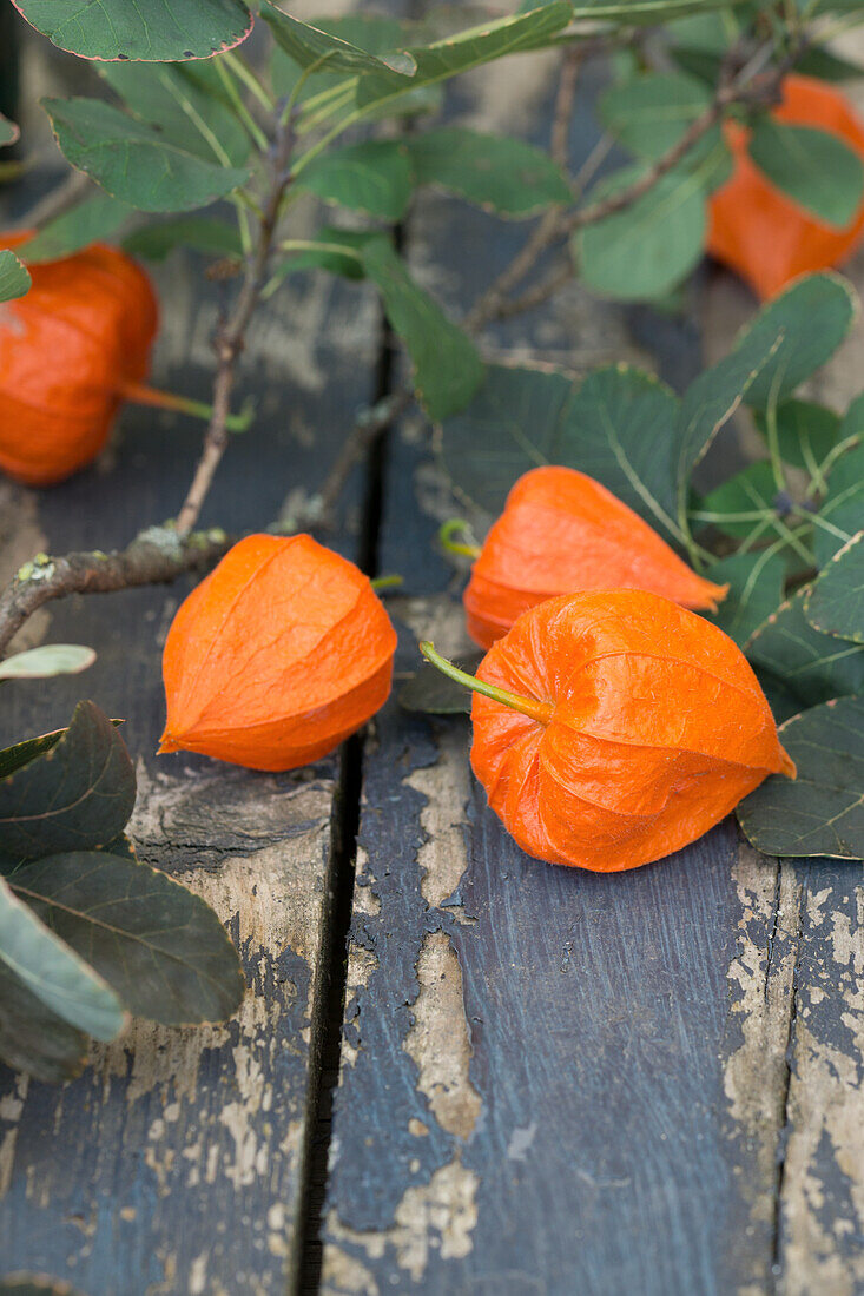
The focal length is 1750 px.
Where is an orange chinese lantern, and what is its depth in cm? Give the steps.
Position in the image: (615, 727)
Opposite edges: (473, 720), (778, 740)
Apparent span = √((778 - 473)² + (740 - 720)²) = 306 px
Actual span ≈ 4.9 cm
Distance from the camera = focal length × actual span / apparent span = 1750 × 4.9 / 306 = 28.0 cm
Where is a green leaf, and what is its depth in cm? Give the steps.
Position in the image: (568, 437)
Opposite edges: (443, 429), (672, 442)
Apparent span = √((672 - 443)² + (442 - 429)²) = 229 px
Actual span ≈ 4.4 cm
Distance from the camera = focal length × actual span / apparent span = 1750 × 4.4 / 229 = 33.6 cm
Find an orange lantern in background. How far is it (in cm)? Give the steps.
Position in the image: (569, 553)
Opposite edges: (479, 557), (725, 586)
Apparent span = √((725 - 479)² + (586 - 557)²) = 248 px
Actual span ≈ 4.4 cm
Distance from the camera = focal length × actual span / apparent span = 1750 × 4.4 / 248 = 31.0 cm
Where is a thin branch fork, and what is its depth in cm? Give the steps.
Position in the image: (239, 332)
Opposite edges: (184, 534), (289, 118)
Apparent span = √((289 - 184)² + (534 - 118)²) = 429 px
Actual span ≈ 8.3 cm
Distance from the camera = focal length × actual span / apparent span = 1750 × 8.3 / 429 = 33.9 cm
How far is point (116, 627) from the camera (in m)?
0.346
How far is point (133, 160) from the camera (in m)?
0.308
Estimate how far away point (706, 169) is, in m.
0.406
